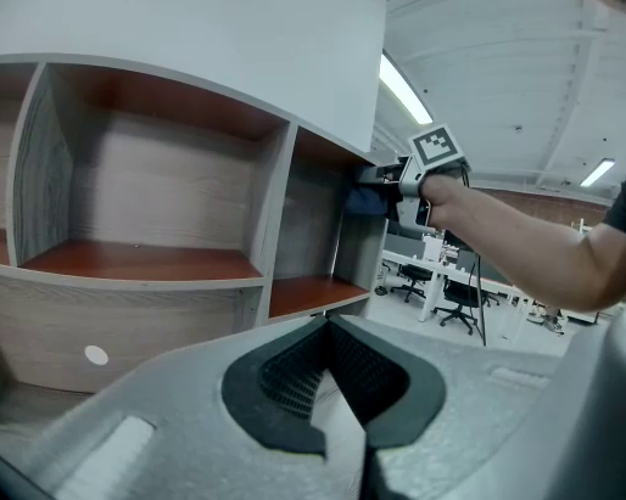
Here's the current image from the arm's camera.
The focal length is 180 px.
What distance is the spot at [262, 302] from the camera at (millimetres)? The depth is 251 mm.
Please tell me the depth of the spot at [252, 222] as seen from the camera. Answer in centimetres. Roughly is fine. That's 28 cm.
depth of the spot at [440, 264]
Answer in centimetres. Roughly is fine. I'd say 199 cm.
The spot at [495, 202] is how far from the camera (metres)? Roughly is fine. 0.17 m, roughly.
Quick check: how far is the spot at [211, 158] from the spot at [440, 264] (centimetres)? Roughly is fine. I'd say 248 cm.
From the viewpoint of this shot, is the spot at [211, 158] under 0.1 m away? no
